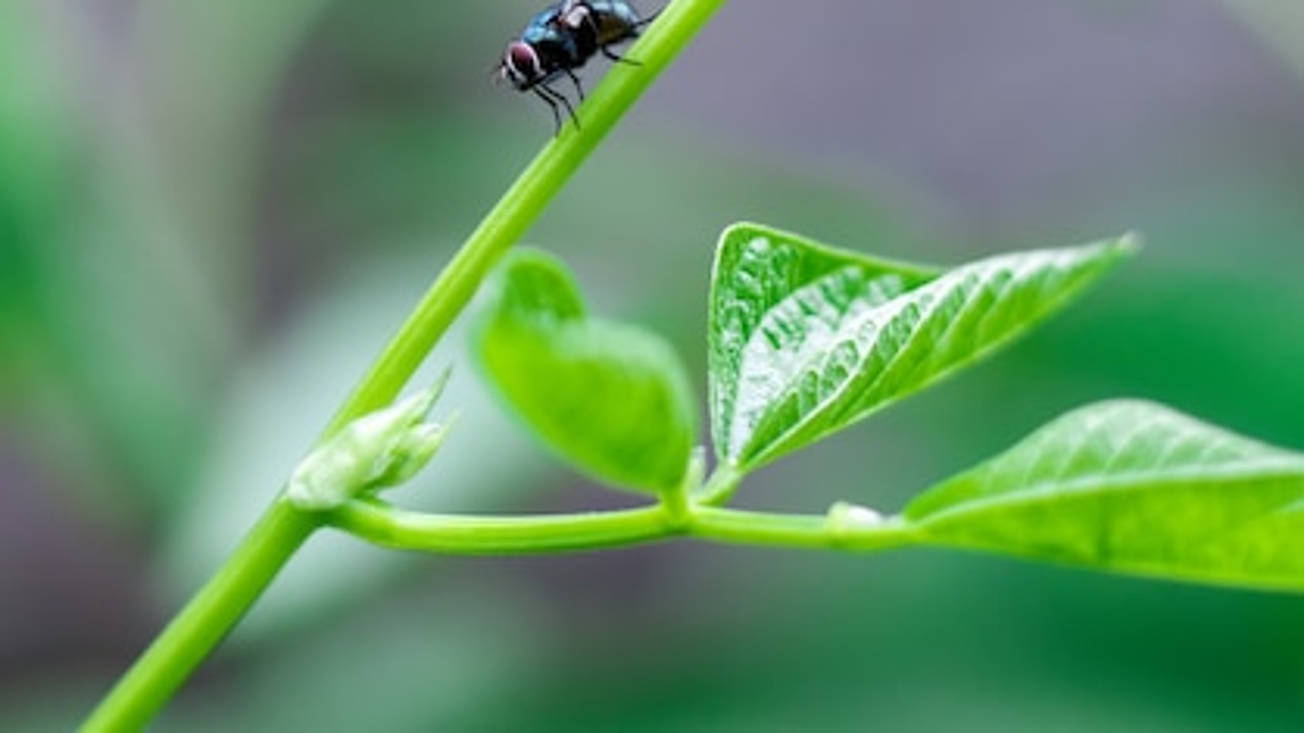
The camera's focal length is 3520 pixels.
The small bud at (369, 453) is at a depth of 5.0 in.
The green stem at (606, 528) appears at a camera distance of 4.9 in.
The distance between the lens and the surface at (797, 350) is 5.1 in.
